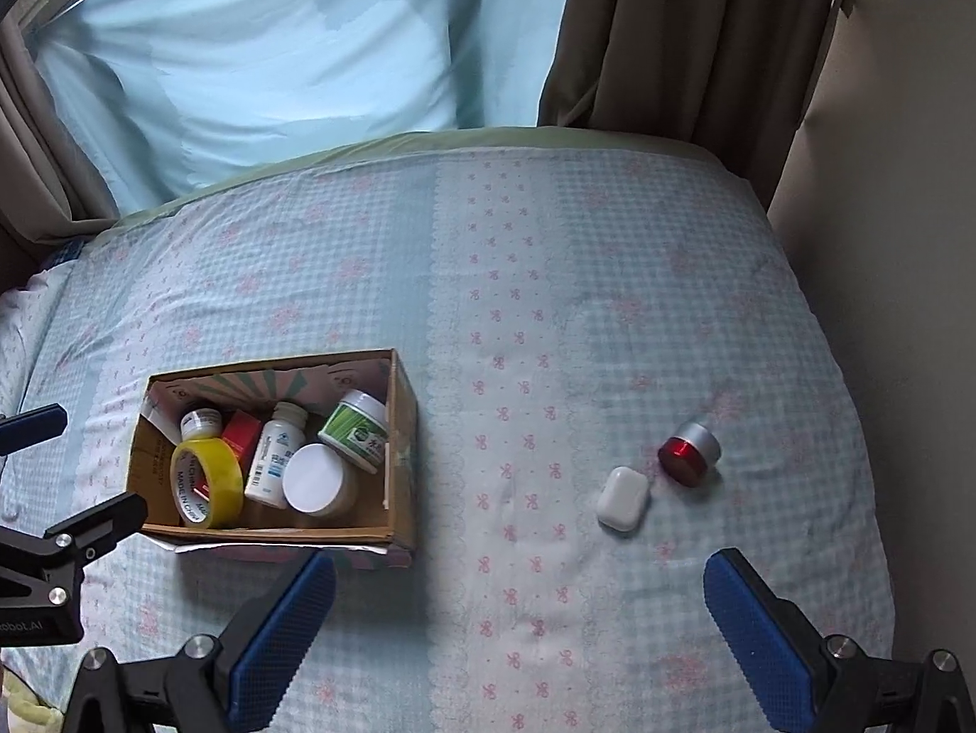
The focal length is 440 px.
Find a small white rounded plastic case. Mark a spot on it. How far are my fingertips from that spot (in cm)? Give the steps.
Where the fingertips would meet: at (520, 548), depth ≈ 12.9 cm
Small white rounded plastic case: at (624, 499), depth ≈ 39.9 cm
Ahead = object depth − fingertip depth = 39.9 − 12.9 = 27.0 cm
Right of the fingertips ≈ 9.9 cm
Down from the fingertips ≈ 3.0 cm
Total distance = √(ahead² + right² + down²) = √(27.0² + 9.9² + 3.0²) = 28.9 cm
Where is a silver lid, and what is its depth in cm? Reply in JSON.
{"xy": [700, 436], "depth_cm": 38.9}
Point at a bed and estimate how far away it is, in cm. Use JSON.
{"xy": [552, 298], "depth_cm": 49.9}
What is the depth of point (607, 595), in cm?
37.7
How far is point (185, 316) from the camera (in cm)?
50.6
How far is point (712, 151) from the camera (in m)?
0.71
